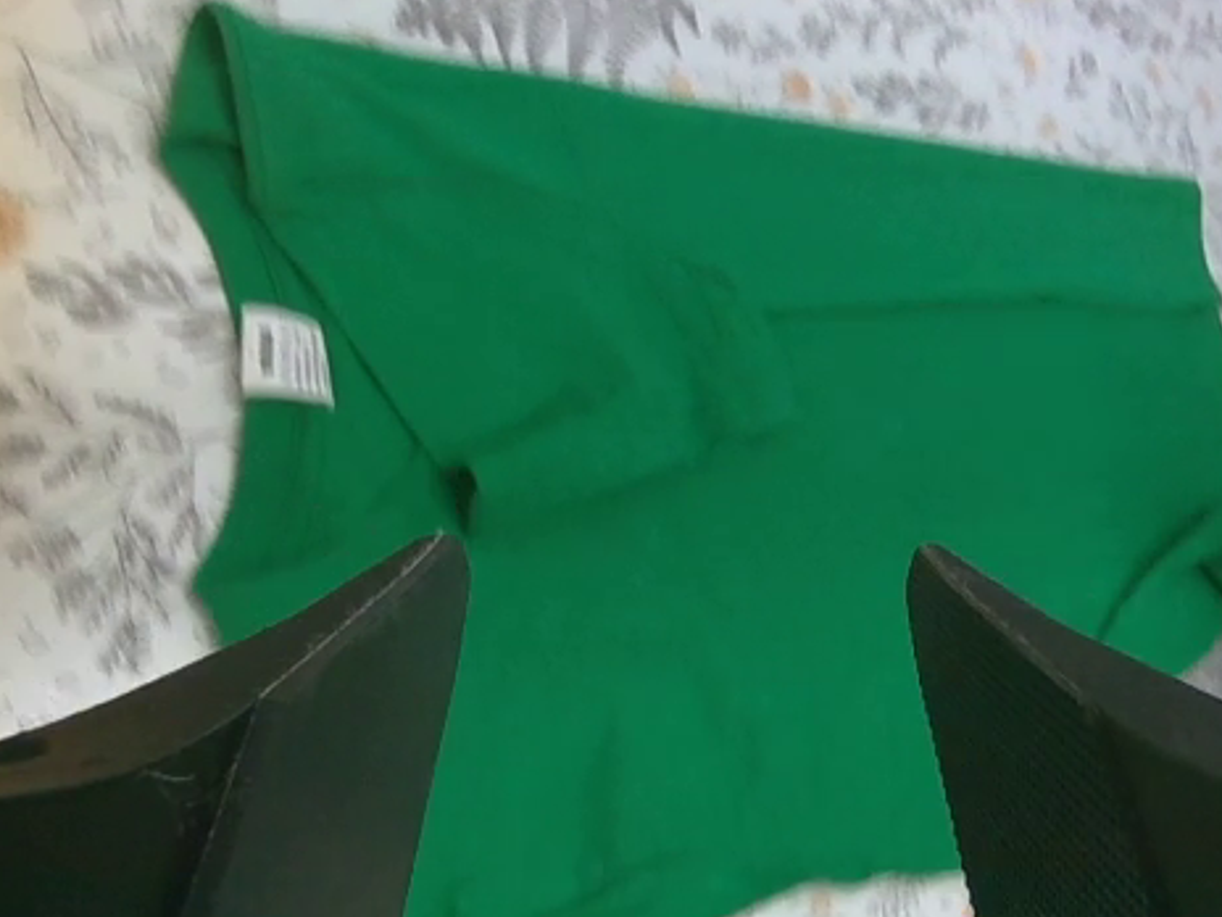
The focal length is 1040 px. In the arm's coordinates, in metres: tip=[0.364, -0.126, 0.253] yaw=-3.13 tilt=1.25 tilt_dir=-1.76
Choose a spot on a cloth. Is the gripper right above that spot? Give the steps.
Cloth: pixel (704, 362)
Going straight down, the gripper lands at: (306, 681)
Offset right in the picture ~ 0.146 m
Offset up in the picture ~ 0.140 m
Picture right, in the arm's axes = (cos(yaw), sin(yaw)) = (cos(-3.13), sin(-3.13)) = (-1.000, -0.012)
Picture up, in the arm's axes = (-sin(yaw), cos(yaw)) = (0.012, -1.000)
Move = offset right * picture right + offset up * picture up = 0.146 * (-1.000, -0.012) + 0.140 * (0.012, -1.000) = (-0.144, -0.142) m
New position = tip + move = (0.364, -0.126) + (-0.144, -0.142) = (0.220, -0.268) m
Distance to move = sqrt((-0.144)**2 + (-0.142)**2) = 0.202 m
Lined up (within 0.02 m)? 0.202 >= 0.02, so no
